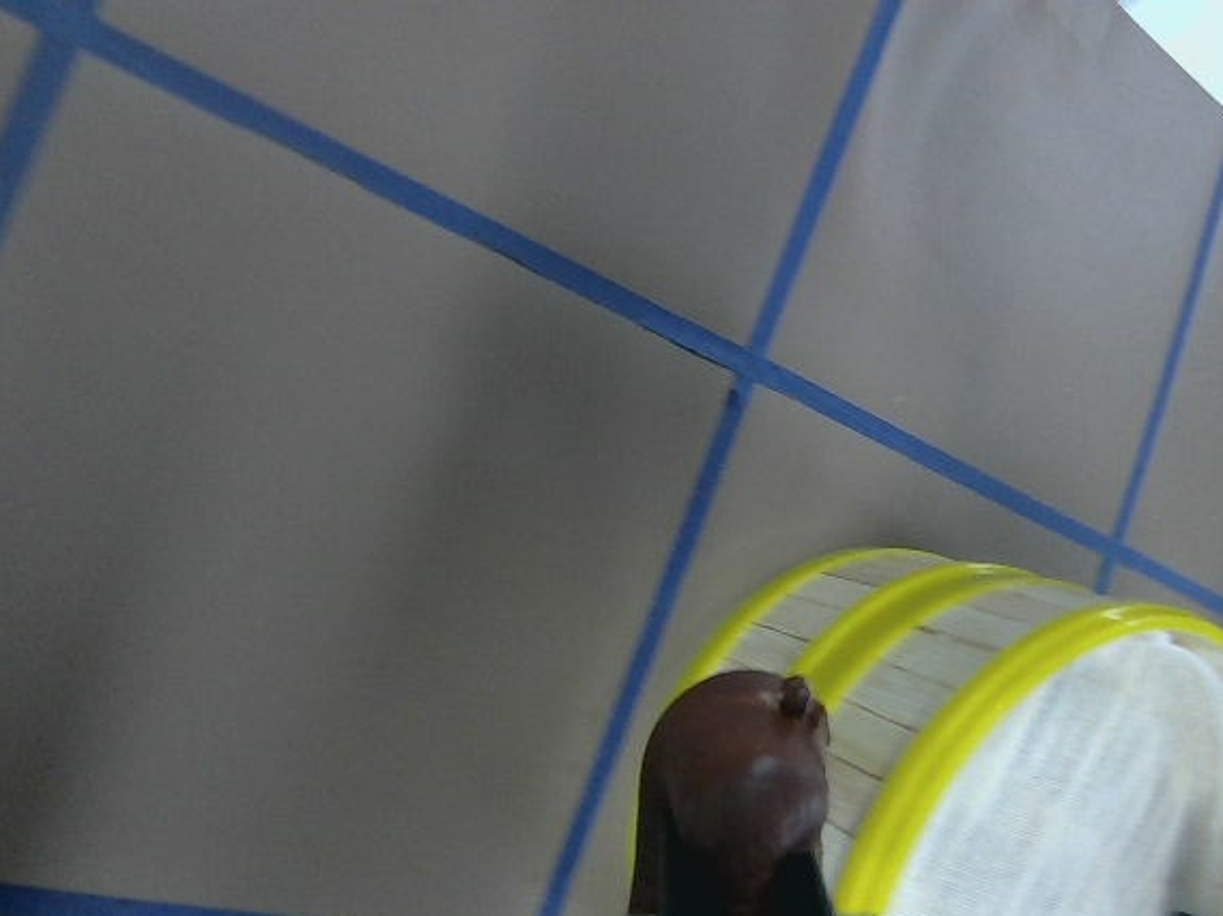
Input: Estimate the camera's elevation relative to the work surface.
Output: The camera is at 32.6 cm.
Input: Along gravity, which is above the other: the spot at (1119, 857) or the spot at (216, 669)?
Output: The spot at (1119, 857) is higher.
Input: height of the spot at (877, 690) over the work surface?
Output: It's 9.0 cm up.
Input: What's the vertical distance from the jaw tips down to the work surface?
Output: The drop is 19.8 cm.
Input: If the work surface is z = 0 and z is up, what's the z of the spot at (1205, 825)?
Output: It's 9.7 cm up.
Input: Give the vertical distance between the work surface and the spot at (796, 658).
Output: It's 5.0 cm up.
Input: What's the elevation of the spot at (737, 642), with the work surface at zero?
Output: It's 1.6 cm up.
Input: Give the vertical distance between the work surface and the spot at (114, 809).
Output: It's 0.0 cm up.
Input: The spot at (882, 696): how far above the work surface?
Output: Its height is 9.3 cm.
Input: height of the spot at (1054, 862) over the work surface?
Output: It's 9.0 cm up.
